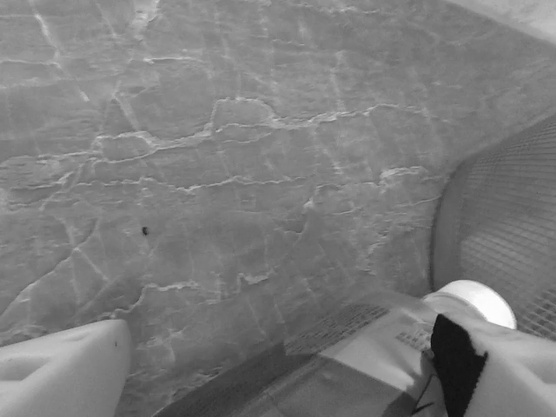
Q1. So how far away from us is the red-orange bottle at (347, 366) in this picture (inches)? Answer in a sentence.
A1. I'd say 3.2 in.

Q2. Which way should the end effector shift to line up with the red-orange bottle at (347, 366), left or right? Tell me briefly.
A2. Right, no doubt.

